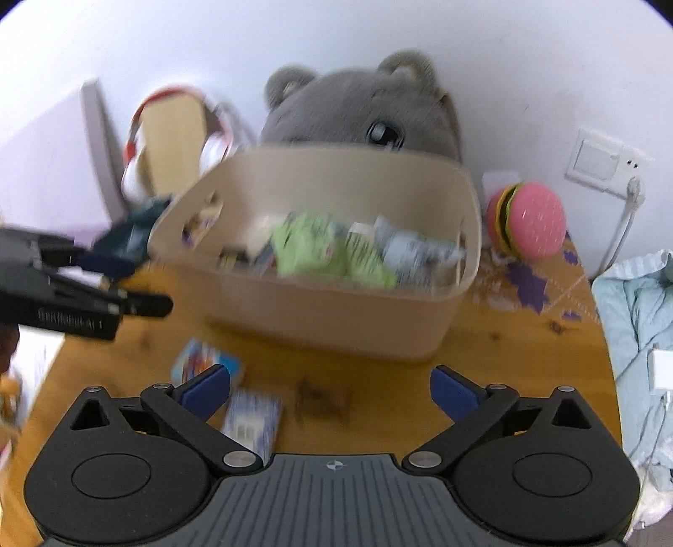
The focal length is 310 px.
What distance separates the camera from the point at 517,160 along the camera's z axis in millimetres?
378

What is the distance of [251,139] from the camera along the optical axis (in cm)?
44.8

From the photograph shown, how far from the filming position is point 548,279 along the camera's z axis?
0.352 m

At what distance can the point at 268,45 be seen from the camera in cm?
33.0

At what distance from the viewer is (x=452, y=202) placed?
13.22 inches

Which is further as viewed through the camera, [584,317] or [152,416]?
[584,317]

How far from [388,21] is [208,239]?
36.4 cm

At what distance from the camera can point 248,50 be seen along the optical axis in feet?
1.106

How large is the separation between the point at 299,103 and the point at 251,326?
0.919 feet

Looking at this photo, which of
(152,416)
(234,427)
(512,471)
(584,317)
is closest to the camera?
(512,471)

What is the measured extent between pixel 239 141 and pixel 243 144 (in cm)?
1.1

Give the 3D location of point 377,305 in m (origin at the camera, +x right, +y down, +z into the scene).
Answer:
(0.034, 0.021, 0.223)

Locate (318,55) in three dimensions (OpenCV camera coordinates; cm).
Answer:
(-1.6, -29.5, 33.6)

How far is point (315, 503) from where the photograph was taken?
41 mm

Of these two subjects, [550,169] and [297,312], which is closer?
[297,312]

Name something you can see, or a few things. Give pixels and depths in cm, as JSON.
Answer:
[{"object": "brown clip", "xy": [322, 400], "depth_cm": 27.9}, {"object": "snack bags", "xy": [332, 253], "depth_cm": 27.5}]

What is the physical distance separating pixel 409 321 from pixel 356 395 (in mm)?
99

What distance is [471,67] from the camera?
0.994 feet
